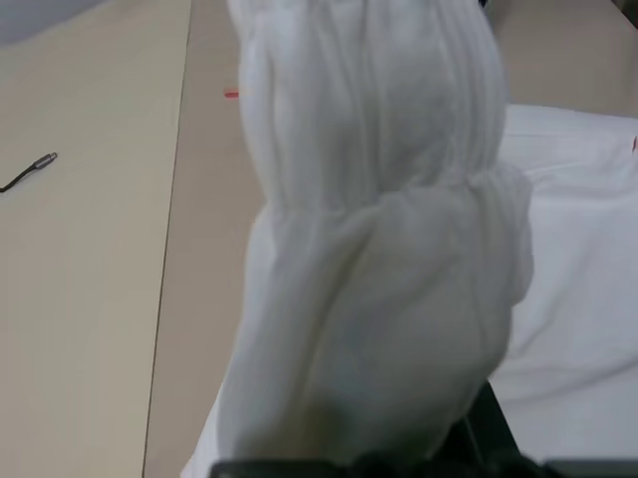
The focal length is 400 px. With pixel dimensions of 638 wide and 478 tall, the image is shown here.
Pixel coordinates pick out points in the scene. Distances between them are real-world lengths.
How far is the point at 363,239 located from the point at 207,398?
0.22m

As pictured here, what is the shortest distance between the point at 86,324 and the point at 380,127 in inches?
12.91

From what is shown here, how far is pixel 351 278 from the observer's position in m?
0.07

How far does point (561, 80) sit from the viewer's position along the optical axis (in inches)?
10.36

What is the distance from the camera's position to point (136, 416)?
258 millimetres

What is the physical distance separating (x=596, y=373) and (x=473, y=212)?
0.17m

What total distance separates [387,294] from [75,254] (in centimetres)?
37.2

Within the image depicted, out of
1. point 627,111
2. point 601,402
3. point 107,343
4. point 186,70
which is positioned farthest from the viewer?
point 186,70

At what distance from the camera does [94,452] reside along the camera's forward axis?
10.16 inches

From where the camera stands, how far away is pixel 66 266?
1.162 ft

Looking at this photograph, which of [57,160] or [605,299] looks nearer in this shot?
[605,299]

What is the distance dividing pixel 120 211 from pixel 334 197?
0.35 m

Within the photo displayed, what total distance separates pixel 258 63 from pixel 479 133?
40 mm

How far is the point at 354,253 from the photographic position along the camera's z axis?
6.4 centimetres

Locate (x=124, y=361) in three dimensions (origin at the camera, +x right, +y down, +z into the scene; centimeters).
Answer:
(-13.8, 8.8, 28.1)

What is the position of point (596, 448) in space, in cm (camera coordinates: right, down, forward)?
(12.3, 9.2, 17.1)

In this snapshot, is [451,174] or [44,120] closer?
[451,174]

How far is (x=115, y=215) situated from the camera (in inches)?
14.23

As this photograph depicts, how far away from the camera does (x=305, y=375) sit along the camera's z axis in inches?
2.54

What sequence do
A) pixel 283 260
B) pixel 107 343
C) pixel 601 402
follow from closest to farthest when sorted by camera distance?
pixel 283 260 → pixel 601 402 → pixel 107 343

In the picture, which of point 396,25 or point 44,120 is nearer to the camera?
point 396,25

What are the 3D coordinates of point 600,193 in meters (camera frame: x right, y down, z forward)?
(0.158, -0.026, 0.217)

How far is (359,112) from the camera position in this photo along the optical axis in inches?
2.42
